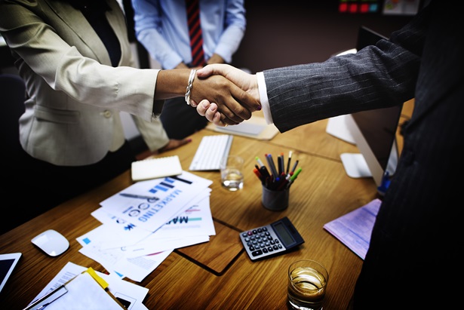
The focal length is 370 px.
The white computer mouse at 51,242: how wide? 5.9 centimeters
Estimate the camera's range to the white computer keyboard at 211,151. 128.7 centimeters
Which one is closer up, the black calculator at 271,239 or the computer monitor at 375,130? The black calculator
